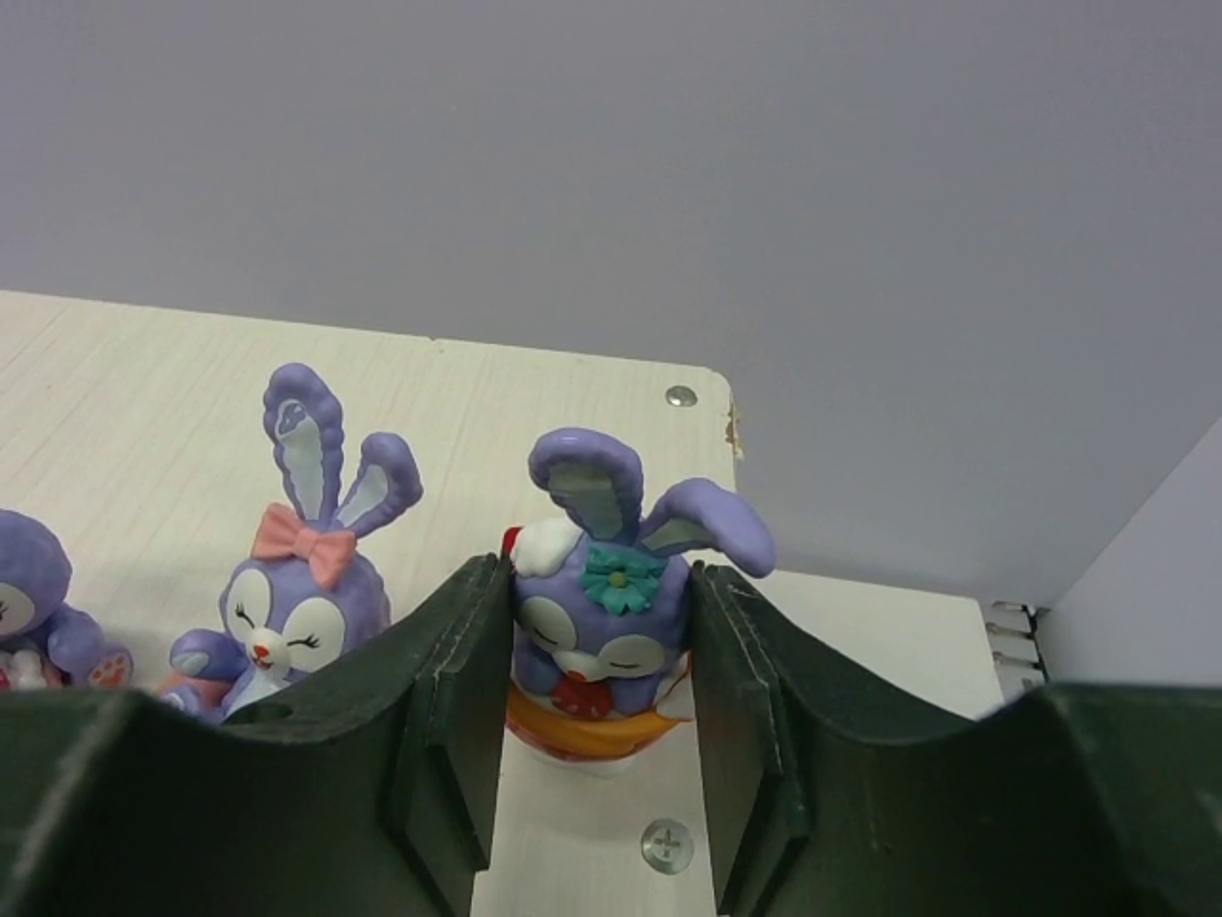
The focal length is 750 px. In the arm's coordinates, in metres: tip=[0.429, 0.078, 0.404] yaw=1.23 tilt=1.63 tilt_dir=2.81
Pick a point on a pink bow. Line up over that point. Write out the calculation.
Pink bow: at (331, 549)
Spot straight below the gripper: (577, 694)
Gap right in the image: about -0.053 m
Gap up in the image: about 0.002 m
Image right, in the arm's axes = (cos(yaw), sin(yaw)) = (cos(1.23), sin(1.23)) = (0.334, 0.942)
Image up, in the arm's axes = (-sin(yaw), cos(yaw)) = (-0.942, 0.334)
Move = gap right * image right + gap up * image up = -0.053 * (0.334, 0.942) + 0.002 * (-0.942, 0.334) = (-0.020, -0.049) m
New position = tip + move = (0.429, 0.078) + (-0.020, -0.049) = (0.409, 0.029) m
Length of the move = sqrt((-0.020)^2 + (-0.049)^2) = 0.053 m
Lined up to begin with (within 0.02 m)? 0.053 >= 0.02, so no
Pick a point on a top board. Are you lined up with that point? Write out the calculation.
Top board: at (573, 411)
Spot straight below the gripper: (577, 694)
Gap right in the image: about -0.004 m
Gap up in the image: about 0.110 m
Image right, in the arm's axes = (cos(yaw), sin(yaw)) = (cos(1.23), sin(1.23)) = (0.334, 0.942)
Image up, in the arm's axes = (-sin(yaw), cos(yaw)) = (-0.942, 0.334)
Move = gap right * image right + gap up * image up = -0.004 * (0.334, 0.942) + 0.110 * (-0.942, 0.334) = (-0.105, 0.033) m
New position = tip + move = (0.429, 0.078) + (-0.105, 0.033) = (0.324, 0.111) m
Length of the move = sqrt((-0.105)^2 + 0.033^2) = 0.110 m
Lined up (within 0.02 m)? 0.110 >= 0.02, so no
